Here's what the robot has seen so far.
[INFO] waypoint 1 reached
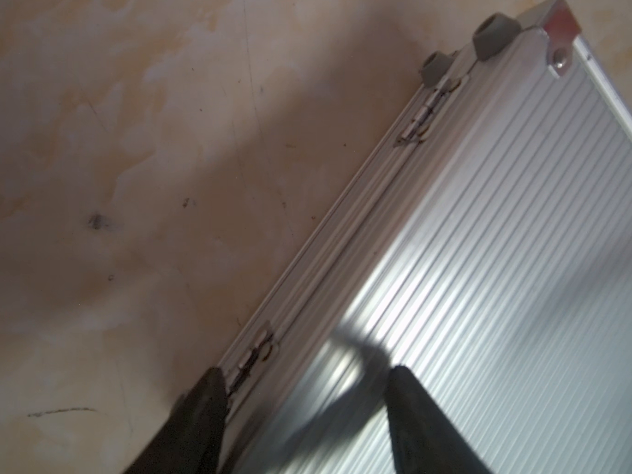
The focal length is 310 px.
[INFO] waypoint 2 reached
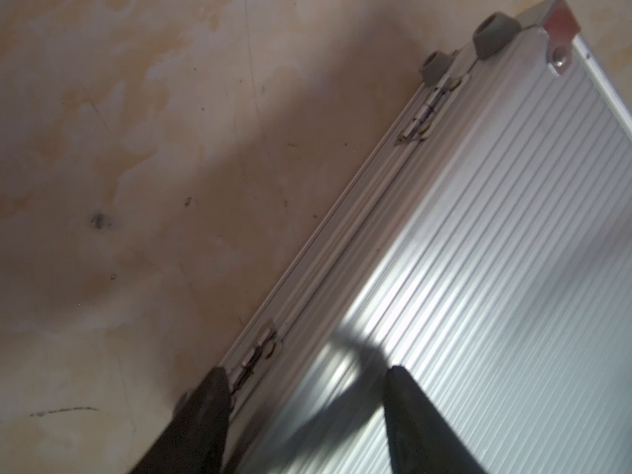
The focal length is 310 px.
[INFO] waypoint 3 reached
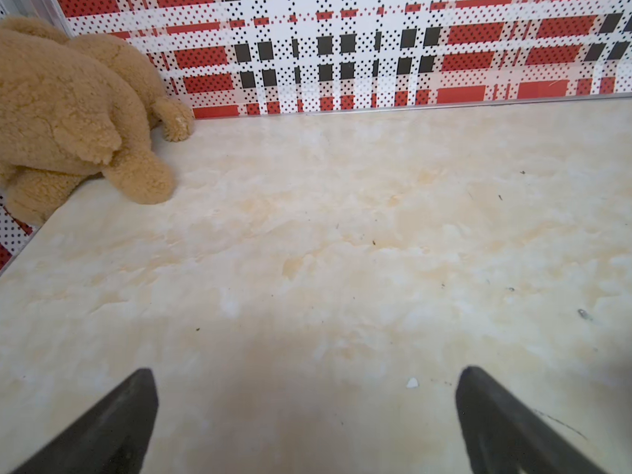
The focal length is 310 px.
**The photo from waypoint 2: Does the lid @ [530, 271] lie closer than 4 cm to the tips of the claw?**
Nope

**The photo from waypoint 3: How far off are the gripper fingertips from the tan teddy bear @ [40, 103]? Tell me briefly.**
27.0 cm from the fingertips.

